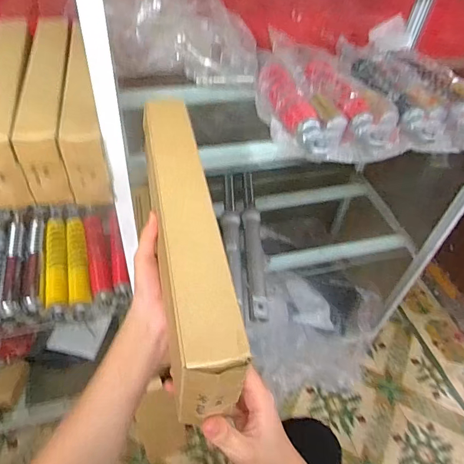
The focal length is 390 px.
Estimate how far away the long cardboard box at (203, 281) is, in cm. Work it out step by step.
Opposite edges: (179, 101), (216, 414)
Actual size: about 33.9 cm
Apparent size = sqrt((216 - 179)^2 + (414 - 101)^2) = 315 px
Distance from the camera = focal length * actual size / apparent size = 390 * 33.9 / 315 = 42.0 cm
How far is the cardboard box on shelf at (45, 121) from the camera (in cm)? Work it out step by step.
Opposite edges: (41, 18), (46, 203)
Actual size: about 30.2 cm
Apparent size = sqrt((46 - 41)^2 + (203 - 18)^2) = 185 px
Distance from the camera = focal length * actual size / apparent size = 390 * 30.2 / 185 = 63.7 cm
